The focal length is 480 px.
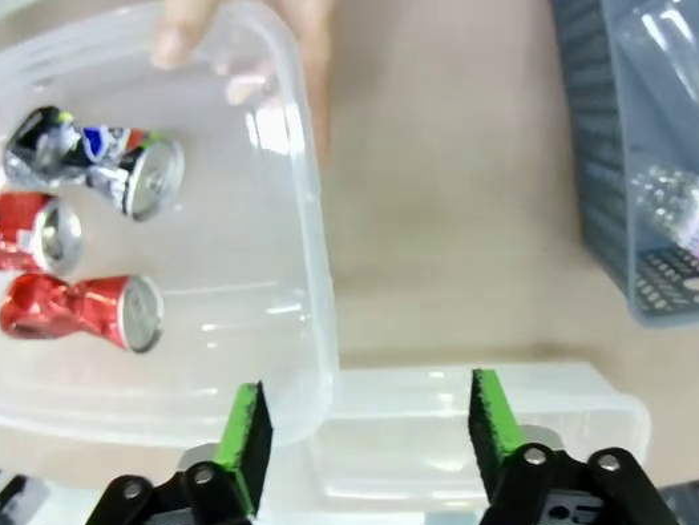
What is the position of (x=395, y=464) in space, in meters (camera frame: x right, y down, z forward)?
(0.047, 0.208, 0.467)

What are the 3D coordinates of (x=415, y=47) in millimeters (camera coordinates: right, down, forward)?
(51, -169, 350)

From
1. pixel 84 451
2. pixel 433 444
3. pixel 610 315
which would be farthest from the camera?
pixel 84 451

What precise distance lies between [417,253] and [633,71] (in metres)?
0.244

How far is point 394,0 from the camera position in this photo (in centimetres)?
34.1

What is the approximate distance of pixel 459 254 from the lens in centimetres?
39.5

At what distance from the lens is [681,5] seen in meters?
0.304

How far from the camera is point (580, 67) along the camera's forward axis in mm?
294

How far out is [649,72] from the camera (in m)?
0.328

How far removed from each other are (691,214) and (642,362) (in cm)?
17.9

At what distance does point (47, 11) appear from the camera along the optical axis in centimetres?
36.5

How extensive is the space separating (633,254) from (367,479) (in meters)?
0.356

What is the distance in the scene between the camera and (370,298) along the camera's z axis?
41.6cm

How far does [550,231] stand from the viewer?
380 mm

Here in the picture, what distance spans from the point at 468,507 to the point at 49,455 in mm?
551

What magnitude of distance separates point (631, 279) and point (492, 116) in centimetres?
16.9

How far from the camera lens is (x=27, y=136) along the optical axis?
225 mm

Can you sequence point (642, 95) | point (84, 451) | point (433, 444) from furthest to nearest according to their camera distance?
1. point (84, 451)
2. point (433, 444)
3. point (642, 95)

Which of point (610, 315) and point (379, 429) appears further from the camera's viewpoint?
point (379, 429)

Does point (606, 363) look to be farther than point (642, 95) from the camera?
Yes

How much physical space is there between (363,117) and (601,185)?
0.188 meters

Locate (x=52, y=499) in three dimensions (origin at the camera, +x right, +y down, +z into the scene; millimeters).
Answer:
(-521, 404, 654)
